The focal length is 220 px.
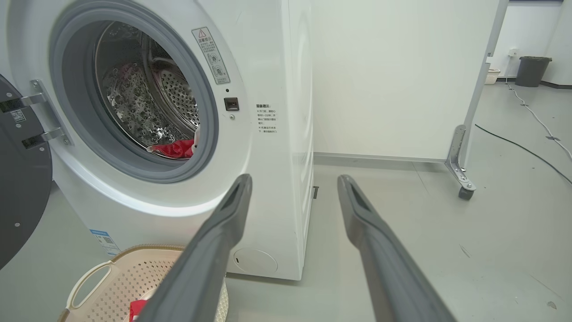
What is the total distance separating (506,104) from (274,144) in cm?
224.4

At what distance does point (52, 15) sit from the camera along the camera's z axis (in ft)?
1.065

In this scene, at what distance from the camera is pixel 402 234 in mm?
686

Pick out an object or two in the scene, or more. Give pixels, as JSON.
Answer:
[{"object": "cable", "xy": [525, 148]}, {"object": "dark bin", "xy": [532, 70]}]

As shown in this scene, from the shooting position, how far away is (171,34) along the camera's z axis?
0.308m

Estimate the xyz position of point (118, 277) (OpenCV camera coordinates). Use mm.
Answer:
(-383, 239, 493)

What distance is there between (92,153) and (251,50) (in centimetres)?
42.1

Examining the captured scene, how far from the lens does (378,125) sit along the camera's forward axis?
0.876m

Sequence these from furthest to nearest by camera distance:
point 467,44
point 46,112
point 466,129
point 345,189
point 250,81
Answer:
1. point 466,129
2. point 467,44
3. point 46,112
4. point 250,81
5. point 345,189

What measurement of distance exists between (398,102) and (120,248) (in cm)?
101.9

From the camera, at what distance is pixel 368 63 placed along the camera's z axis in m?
0.764

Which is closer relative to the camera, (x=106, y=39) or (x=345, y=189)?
(x=345, y=189)

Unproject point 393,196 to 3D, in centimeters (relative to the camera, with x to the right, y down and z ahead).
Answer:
(41.7, 8.7, 85.0)

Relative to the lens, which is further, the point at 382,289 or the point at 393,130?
the point at 393,130

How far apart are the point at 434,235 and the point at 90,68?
38.54 inches

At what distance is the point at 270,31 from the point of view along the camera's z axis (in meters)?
0.276

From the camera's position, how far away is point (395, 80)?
30.49 inches

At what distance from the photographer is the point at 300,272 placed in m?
0.538
